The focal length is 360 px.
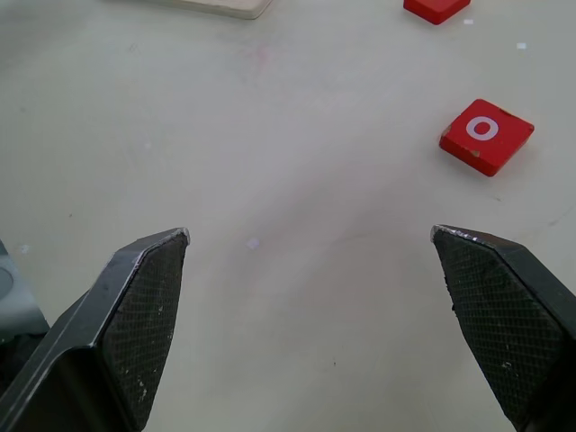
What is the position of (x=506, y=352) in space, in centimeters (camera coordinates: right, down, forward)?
(4.5, 2.7, 7.0)

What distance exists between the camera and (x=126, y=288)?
65mm

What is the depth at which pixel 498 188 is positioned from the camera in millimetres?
155

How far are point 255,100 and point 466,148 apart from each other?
4.56 inches

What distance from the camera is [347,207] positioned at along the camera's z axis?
163 millimetres

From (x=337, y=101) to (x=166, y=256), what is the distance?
144mm

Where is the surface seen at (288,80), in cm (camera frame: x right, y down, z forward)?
(0.3, -7.9, 20.8)

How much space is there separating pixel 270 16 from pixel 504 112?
0.159m

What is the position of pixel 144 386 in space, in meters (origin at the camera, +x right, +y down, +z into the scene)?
(-0.027, 0.033, 0.069)

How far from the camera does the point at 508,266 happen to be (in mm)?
70

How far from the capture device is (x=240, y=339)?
5.53 inches

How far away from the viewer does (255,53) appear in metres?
0.224

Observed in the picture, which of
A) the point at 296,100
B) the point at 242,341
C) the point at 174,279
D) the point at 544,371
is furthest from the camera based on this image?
the point at 296,100

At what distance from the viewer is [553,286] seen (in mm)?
64

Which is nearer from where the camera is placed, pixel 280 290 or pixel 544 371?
pixel 544 371

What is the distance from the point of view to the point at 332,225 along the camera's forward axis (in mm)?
161

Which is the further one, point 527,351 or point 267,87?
point 267,87

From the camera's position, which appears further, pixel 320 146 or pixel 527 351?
pixel 320 146

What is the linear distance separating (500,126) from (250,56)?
148 millimetres

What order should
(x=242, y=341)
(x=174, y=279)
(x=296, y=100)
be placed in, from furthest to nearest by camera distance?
(x=296, y=100)
(x=242, y=341)
(x=174, y=279)

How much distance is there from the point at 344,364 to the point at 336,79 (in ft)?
0.500

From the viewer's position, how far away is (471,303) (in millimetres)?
83

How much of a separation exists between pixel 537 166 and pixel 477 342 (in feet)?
0.377
